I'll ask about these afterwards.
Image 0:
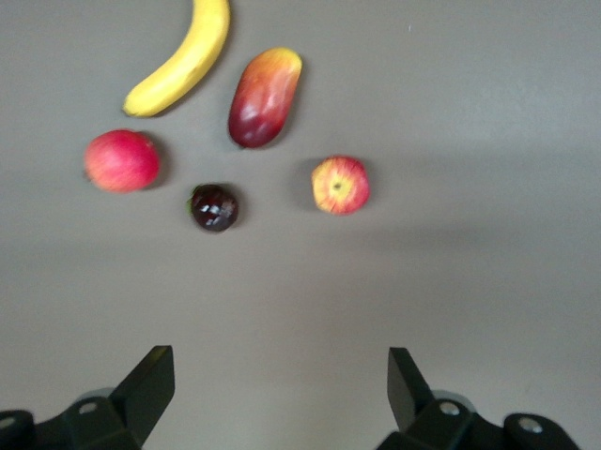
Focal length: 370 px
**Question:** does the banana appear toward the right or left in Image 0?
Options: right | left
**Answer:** left

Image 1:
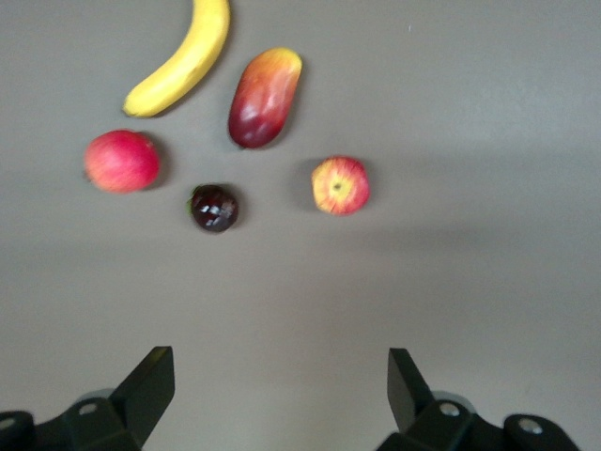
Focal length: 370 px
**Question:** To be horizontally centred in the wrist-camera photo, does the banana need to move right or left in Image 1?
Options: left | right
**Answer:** right

